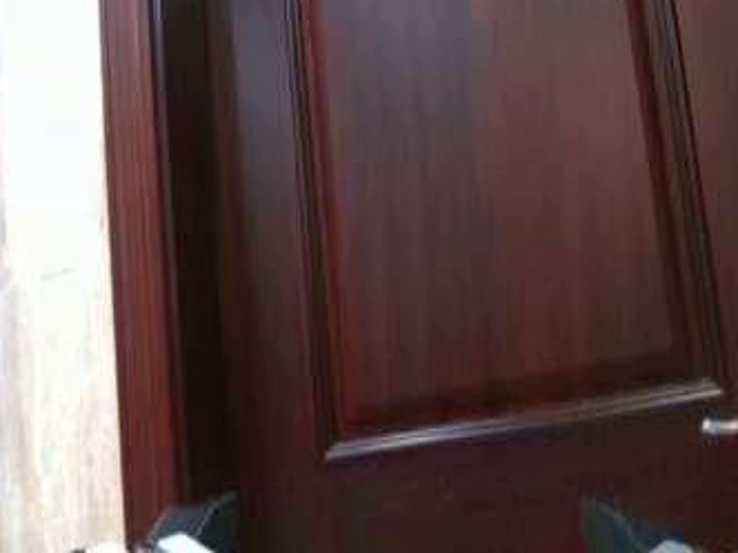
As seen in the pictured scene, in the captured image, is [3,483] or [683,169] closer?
[683,169]

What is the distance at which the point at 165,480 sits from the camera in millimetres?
826

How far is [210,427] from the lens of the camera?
0.89m

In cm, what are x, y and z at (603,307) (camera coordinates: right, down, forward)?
(26.1, 2.6, 79.5)

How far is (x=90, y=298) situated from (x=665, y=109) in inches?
27.55

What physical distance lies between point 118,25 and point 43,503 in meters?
0.46

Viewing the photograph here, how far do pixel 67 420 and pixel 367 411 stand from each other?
381 mm

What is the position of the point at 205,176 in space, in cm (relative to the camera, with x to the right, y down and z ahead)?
(-21.2, -9.8, 94.7)

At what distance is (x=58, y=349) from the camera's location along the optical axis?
35.93 inches

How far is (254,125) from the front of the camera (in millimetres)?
954

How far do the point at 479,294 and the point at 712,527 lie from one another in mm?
308

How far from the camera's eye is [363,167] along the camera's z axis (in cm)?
90.4

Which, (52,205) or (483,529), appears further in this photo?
(52,205)

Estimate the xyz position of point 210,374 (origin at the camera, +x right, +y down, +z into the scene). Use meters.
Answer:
(-0.197, 0.092, 0.905)

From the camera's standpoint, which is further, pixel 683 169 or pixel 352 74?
pixel 352 74

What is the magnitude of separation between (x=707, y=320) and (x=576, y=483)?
19.1 centimetres

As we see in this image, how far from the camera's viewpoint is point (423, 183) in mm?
876

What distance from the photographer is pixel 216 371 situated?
91.6 cm

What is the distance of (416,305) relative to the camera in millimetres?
872

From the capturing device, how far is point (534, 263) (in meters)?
0.82

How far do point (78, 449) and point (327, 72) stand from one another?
1.561 feet

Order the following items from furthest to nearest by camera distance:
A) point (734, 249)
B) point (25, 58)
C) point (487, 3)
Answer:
1. point (25, 58)
2. point (487, 3)
3. point (734, 249)

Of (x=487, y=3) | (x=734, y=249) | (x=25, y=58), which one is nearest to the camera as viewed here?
(x=734, y=249)
